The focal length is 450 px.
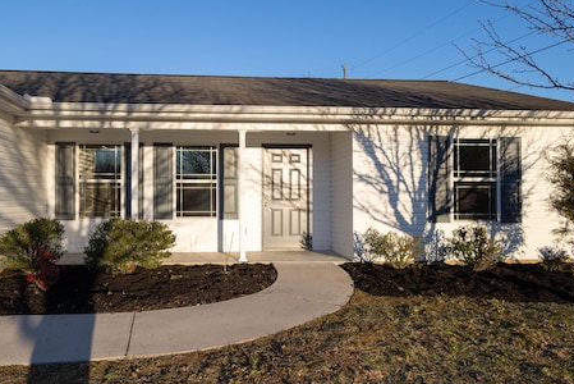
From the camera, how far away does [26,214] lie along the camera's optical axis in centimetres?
824

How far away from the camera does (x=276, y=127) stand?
8.28 metres

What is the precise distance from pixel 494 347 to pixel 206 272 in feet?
14.6

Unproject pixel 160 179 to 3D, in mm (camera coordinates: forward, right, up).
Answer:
(9193, -2606, 252)

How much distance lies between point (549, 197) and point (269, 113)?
5666mm

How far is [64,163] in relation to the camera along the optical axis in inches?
357

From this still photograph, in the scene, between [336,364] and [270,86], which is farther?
[270,86]

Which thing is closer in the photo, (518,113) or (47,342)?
(47,342)

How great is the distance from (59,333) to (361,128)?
19.8ft

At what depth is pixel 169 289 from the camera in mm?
6380

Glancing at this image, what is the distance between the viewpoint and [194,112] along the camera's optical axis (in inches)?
302

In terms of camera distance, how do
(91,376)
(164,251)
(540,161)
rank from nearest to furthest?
1. (91,376)
2. (164,251)
3. (540,161)

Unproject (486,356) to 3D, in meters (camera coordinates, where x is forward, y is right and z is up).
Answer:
(4.26, 1.79, -1.48)

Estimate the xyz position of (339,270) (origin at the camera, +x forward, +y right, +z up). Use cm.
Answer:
(781, 88, -133)

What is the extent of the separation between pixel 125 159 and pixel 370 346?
6.61 metres

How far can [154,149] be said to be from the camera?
9.19m

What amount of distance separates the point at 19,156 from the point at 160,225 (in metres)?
3.09

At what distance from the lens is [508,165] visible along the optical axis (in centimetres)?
891

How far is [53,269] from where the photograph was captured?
20.8 feet

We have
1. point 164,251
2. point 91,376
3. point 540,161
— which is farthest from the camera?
point 540,161

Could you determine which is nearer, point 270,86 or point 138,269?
point 138,269

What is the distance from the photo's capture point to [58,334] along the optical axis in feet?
15.1

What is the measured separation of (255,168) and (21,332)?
5.74 m
